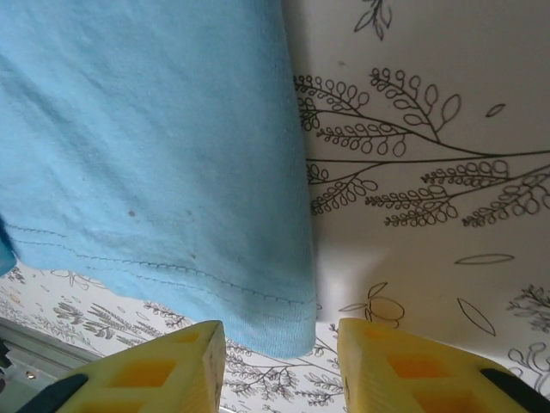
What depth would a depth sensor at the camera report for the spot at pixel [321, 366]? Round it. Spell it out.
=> twelve centimetres
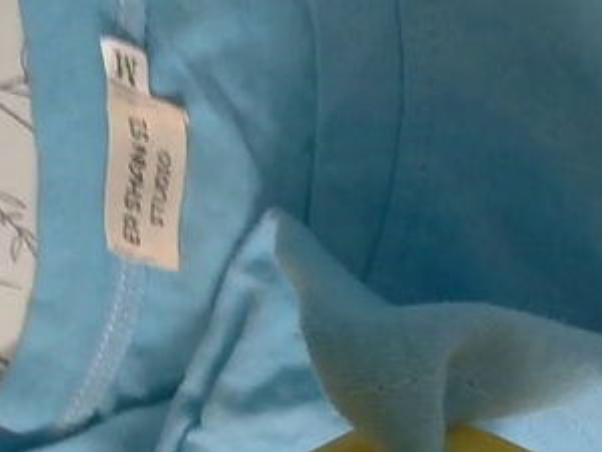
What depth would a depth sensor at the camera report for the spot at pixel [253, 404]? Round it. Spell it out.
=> eighteen centimetres
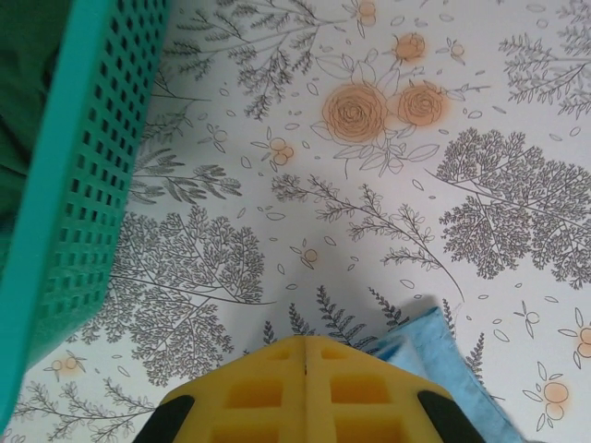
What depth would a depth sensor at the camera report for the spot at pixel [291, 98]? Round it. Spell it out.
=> twenty-three centimetres
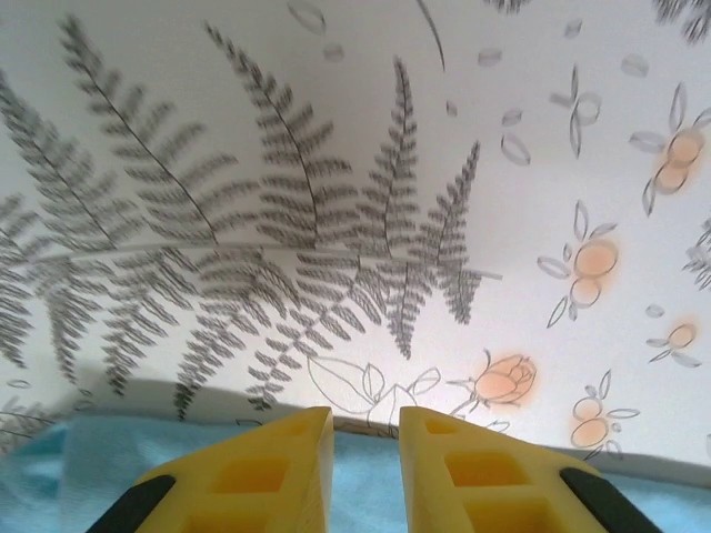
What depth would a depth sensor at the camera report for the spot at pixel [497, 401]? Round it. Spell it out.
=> thirteen centimetres
